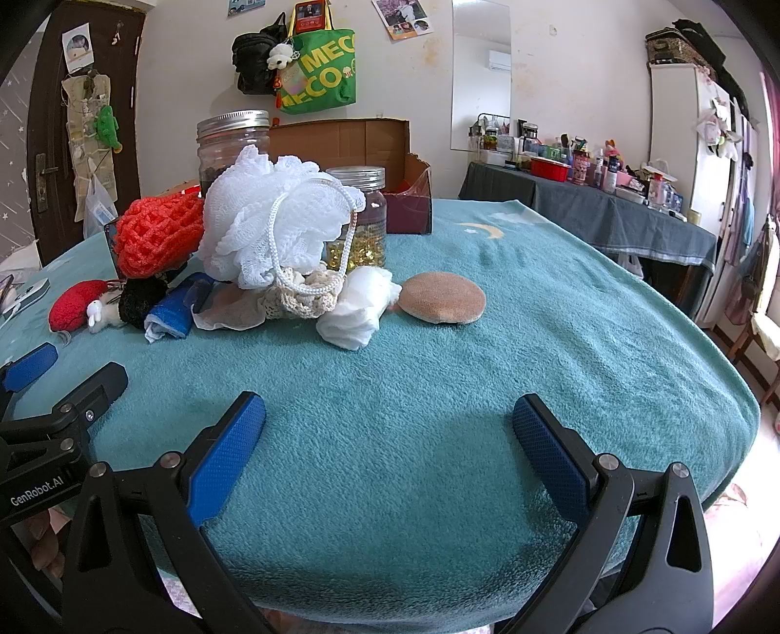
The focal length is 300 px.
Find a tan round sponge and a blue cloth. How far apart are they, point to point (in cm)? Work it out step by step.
Tan round sponge: at (434, 298), depth ≈ 16.8 cm
Blue cloth: at (388, 500), depth ≈ 7.9 cm
Offset across the image ≈ 7.0 cm
Depth offset = 16.8 − 7.9 = 8.9 cm
Straight-line distance = √(offset across the image² + depth offset²) = √(7.0² + 8.9²) = 11.3 cm
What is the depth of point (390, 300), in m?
0.166
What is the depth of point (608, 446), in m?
0.087
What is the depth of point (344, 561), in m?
0.060
